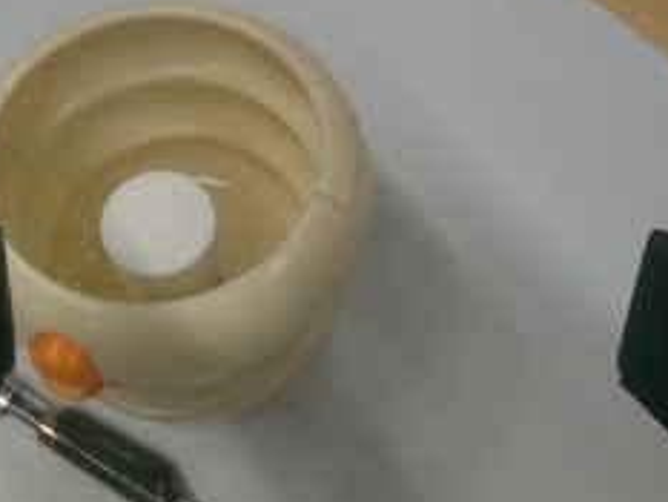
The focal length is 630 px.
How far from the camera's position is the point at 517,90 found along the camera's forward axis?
0.279 metres

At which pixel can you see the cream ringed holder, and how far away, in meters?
(164, 210), 0.132 meters

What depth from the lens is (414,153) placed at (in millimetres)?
261

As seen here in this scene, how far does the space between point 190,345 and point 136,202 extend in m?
0.034

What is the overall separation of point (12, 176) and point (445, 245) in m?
0.158

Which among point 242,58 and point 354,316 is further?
point 354,316

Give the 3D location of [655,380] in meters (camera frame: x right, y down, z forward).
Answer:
(0.042, 0.017, 0.089)

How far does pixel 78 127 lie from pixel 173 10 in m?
0.050

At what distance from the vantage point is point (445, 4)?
11.58 inches

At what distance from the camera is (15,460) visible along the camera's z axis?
0.652 feet

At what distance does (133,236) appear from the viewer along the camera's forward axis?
13.0cm

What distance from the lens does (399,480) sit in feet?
0.697

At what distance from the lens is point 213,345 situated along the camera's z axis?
0.423ft

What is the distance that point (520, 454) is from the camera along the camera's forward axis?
0.221m

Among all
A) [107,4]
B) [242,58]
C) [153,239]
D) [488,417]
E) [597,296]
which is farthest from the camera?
[107,4]

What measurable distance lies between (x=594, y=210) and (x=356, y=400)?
0.401 feet

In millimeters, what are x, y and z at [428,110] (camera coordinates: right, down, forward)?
(39, -60, 270)
